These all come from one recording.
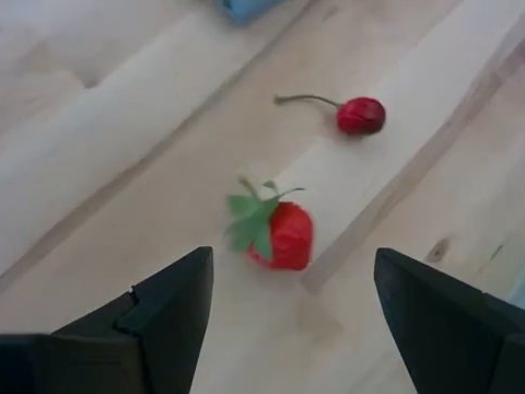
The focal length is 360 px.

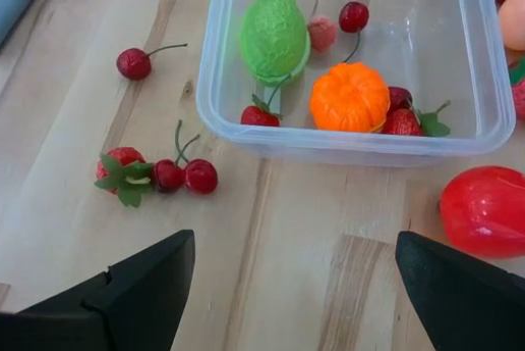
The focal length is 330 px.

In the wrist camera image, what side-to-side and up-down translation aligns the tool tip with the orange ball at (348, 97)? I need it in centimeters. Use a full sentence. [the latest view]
In the wrist camera view, aligning the jaws with the orange ball at (348, 97) takes a move of 4.1 cm to the right and 3.7 cm up.

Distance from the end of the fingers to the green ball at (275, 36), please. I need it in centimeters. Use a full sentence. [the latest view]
From the end effector fingertips to the green ball at (275, 36) it is 15.4 cm.

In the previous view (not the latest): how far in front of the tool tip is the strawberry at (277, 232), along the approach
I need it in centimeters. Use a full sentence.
The fingertips would draw even with the strawberry at (277, 232) after a forward move of 4.0 cm.

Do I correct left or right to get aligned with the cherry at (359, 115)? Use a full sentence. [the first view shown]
The side of the gripper that the cherry at (359, 115) is on is the right.

